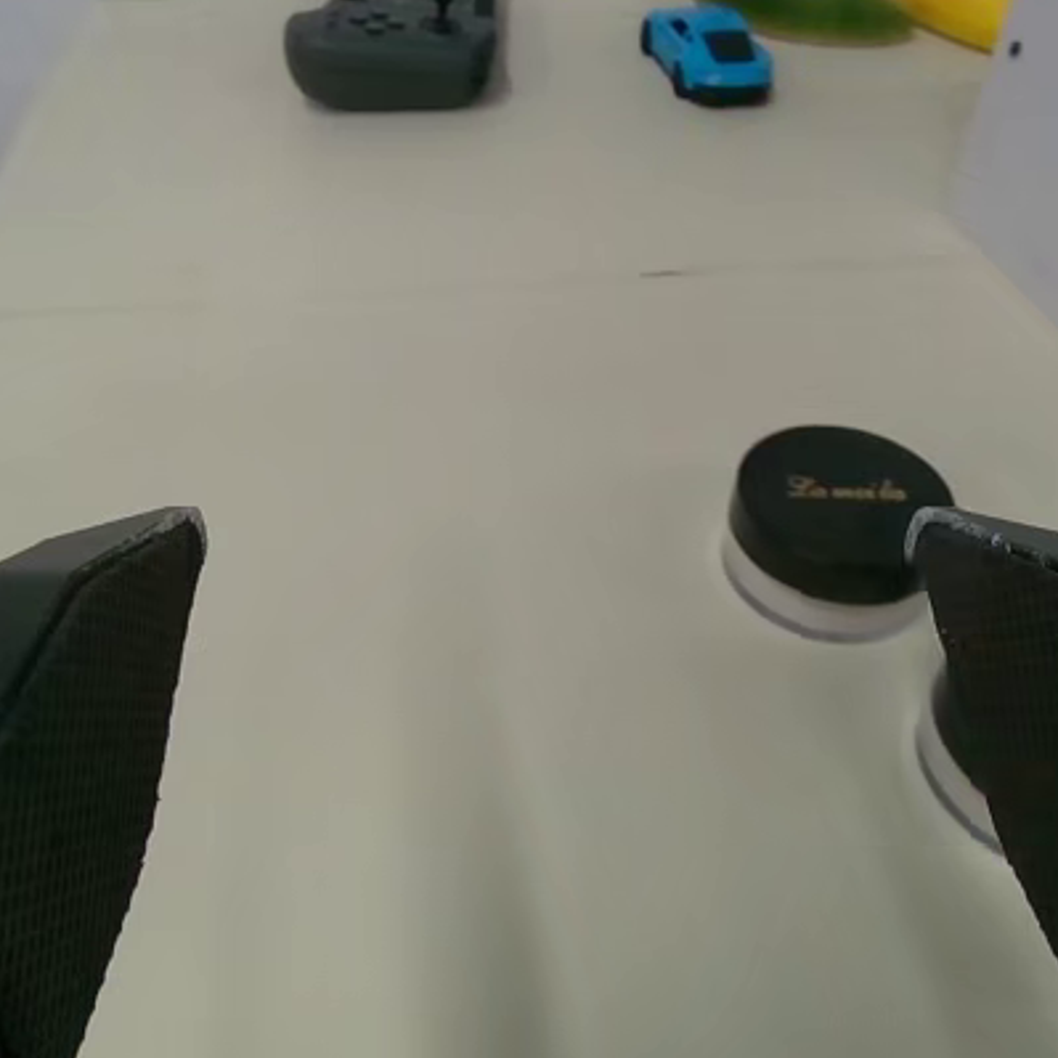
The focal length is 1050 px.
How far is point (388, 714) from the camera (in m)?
0.24
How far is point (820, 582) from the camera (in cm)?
24.0
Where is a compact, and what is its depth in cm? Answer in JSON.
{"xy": [823, 505], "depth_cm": 24.9}
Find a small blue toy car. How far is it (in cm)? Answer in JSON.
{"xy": [706, 46], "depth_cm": 49.0}
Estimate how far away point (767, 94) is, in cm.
49.3
